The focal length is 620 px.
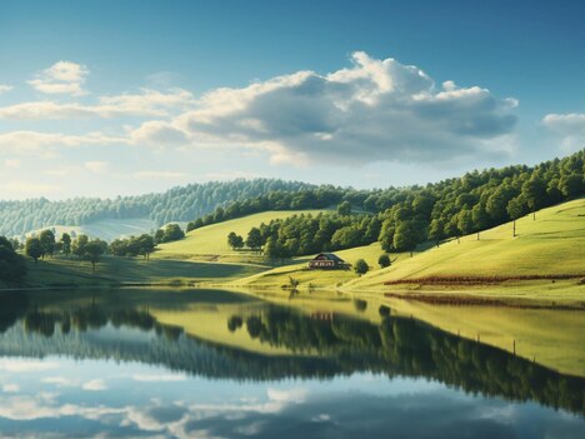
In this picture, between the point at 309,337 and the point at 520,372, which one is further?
the point at 309,337

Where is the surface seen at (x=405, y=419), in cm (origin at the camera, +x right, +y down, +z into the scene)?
(462, 820, 2548)

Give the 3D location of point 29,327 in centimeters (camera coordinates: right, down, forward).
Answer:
(-2626, 1076, 6084)

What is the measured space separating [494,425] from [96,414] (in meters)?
16.3

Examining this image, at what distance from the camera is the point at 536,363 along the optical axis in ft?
121

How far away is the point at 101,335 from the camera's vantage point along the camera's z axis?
55184 millimetres

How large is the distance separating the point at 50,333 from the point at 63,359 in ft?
50.4

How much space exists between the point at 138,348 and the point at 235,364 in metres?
11.3

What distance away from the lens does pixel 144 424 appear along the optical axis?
967 inches

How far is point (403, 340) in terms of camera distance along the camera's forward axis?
48.5m

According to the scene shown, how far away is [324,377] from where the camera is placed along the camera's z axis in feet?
114

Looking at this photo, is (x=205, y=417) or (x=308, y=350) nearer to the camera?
(x=205, y=417)

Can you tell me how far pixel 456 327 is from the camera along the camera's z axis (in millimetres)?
57427

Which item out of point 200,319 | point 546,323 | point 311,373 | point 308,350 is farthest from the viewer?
point 200,319

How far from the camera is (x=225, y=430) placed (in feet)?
77.6

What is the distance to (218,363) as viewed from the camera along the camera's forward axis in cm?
4010

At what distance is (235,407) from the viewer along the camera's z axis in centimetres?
2785

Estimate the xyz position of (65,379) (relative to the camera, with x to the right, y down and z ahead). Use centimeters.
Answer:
(-1295, 915, 3485)

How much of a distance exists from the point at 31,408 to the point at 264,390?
11.0m

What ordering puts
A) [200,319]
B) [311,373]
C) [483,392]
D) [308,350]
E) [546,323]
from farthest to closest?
[200,319] → [546,323] → [308,350] → [311,373] → [483,392]

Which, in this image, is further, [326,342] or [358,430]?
[326,342]

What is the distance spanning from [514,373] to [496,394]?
18.1 feet

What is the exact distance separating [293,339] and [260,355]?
27.9 feet
